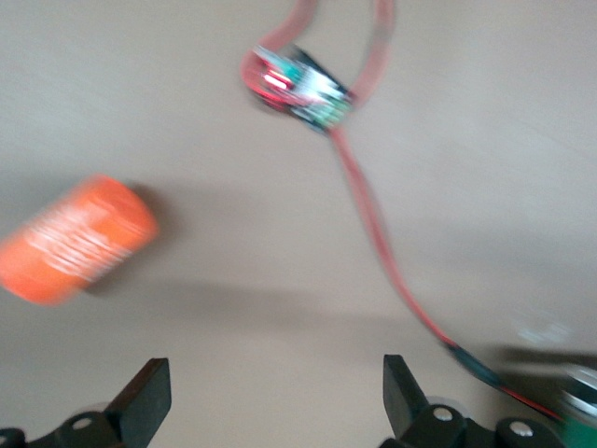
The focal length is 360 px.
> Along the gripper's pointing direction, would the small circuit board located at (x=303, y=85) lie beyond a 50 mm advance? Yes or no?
yes
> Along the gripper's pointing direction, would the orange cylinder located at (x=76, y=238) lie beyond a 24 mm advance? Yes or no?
yes
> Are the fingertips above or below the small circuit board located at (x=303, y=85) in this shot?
below
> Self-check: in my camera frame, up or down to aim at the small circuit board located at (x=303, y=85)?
up
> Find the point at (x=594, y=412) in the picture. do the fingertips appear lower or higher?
higher
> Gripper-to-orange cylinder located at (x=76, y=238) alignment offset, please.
125 mm to the left and 51 mm up
